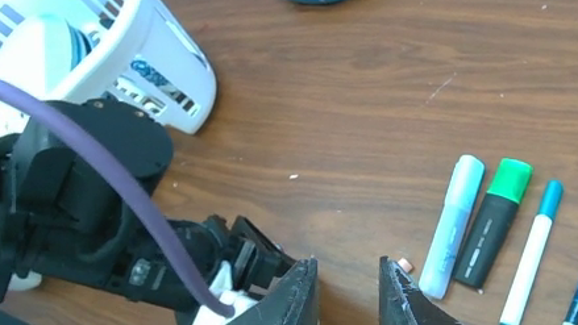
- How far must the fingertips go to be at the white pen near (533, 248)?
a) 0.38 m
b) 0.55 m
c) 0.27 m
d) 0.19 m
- c)
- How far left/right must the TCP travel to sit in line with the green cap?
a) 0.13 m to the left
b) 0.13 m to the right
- b)
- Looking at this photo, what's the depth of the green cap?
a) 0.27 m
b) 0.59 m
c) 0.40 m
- c)
